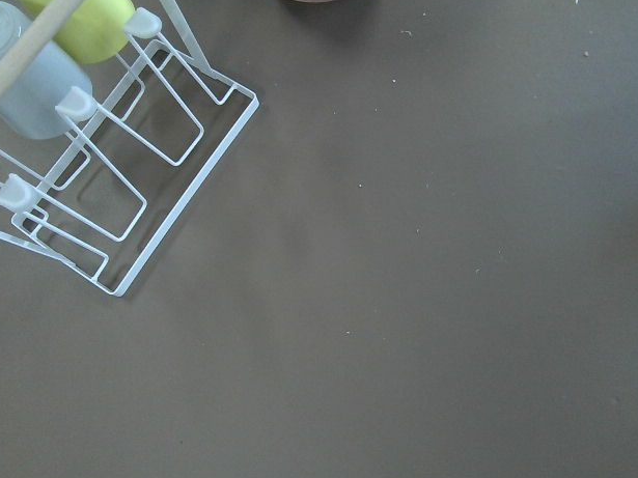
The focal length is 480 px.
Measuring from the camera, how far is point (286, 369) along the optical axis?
1.336 feet

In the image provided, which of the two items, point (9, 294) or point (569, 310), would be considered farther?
point (9, 294)

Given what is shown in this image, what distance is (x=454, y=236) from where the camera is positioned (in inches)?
16.65

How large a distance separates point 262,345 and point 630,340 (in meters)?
0.30

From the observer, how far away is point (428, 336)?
40.3cm

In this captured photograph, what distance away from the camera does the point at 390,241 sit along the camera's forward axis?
0.43 meters

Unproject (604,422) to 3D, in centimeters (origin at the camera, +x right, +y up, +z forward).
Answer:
(22.2, -14.3, 37.4)

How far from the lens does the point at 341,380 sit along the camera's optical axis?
401 millimetres

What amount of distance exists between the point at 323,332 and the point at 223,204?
15.1cm

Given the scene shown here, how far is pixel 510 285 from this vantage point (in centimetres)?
40.8

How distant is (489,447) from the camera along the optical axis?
0.38 meters

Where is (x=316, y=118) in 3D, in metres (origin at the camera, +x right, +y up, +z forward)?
(-0.002, 0.116, 0.466)

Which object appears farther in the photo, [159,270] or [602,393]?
[159,270]

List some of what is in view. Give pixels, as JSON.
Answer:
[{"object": "wire rack", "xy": [118, 176]}]

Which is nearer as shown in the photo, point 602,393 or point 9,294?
point 602,393

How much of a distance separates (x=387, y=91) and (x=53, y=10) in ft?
0.93

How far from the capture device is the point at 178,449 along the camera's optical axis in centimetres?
39.8

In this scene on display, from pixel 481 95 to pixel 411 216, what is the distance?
0.14 m
